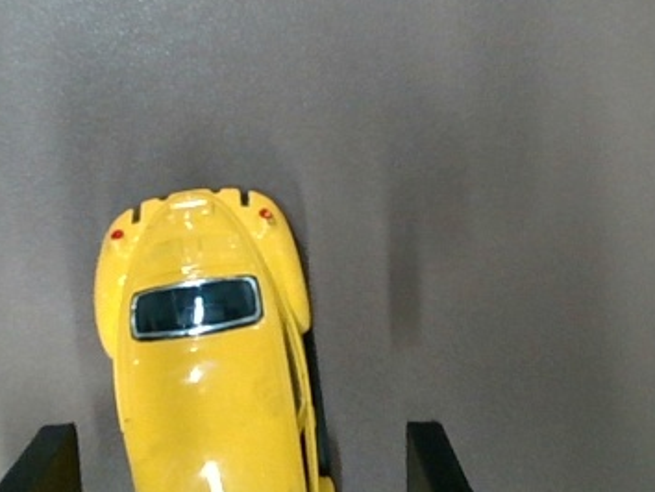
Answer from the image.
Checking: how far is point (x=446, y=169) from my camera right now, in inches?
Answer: 6.9
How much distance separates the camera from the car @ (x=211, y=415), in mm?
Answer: 149
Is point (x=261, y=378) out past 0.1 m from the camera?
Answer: Yes.
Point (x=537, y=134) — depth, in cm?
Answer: 17.7
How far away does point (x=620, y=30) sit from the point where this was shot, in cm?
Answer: 17.4
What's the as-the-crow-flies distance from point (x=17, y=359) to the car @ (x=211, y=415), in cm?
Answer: 5.8
